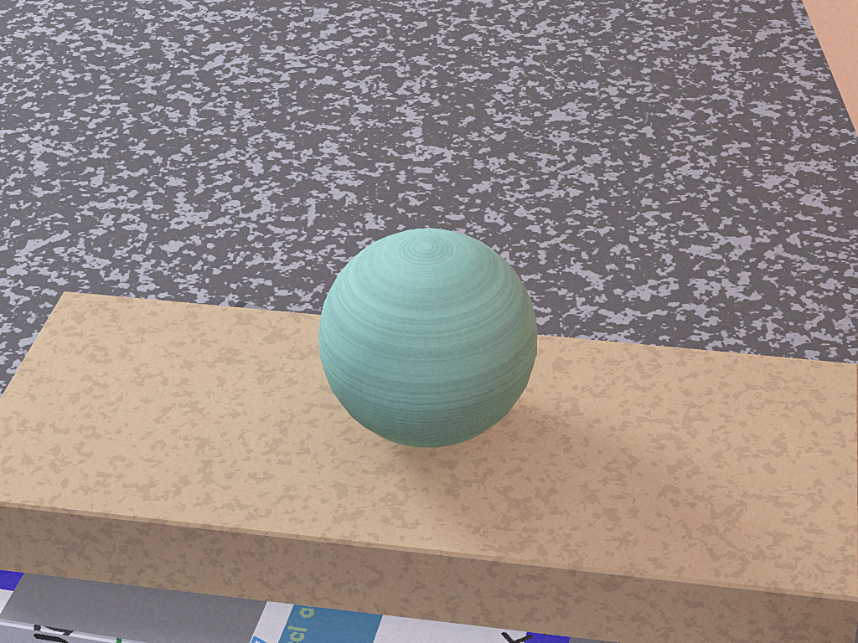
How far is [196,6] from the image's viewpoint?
2.888ft

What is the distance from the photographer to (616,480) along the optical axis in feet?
1.493

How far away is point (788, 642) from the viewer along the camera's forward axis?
432 millimetres

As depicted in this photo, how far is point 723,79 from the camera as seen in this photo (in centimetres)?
81.0

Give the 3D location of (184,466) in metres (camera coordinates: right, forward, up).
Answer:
(-0.062, 0.463, -0.037)

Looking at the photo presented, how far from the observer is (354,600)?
0.450 metres

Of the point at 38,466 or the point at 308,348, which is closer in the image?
the point at 38,466

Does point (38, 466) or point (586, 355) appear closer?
point (38, 466)

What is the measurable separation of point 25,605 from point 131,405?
59 mm

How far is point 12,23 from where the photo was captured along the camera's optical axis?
869mm

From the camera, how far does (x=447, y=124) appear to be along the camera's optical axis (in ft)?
2.571

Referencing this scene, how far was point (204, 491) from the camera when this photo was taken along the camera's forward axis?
455 mm

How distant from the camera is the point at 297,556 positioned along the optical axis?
445mm

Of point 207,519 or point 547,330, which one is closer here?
point 207,519

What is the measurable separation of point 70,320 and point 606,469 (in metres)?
0.160

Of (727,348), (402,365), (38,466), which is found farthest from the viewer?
(727,348)

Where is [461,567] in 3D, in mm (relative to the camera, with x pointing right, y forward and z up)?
(8, 437, -59)

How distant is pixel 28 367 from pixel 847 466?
0.715ft

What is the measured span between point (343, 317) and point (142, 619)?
0.298 feet

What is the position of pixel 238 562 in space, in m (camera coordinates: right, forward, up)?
(-0.047, 0.450, -0.059)

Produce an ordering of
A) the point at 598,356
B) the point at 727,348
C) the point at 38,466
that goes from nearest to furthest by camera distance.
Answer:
the point at 38,466
the point at 598,356
the point at 727,348

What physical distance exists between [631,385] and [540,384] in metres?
0.024

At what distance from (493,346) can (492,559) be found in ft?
0.166
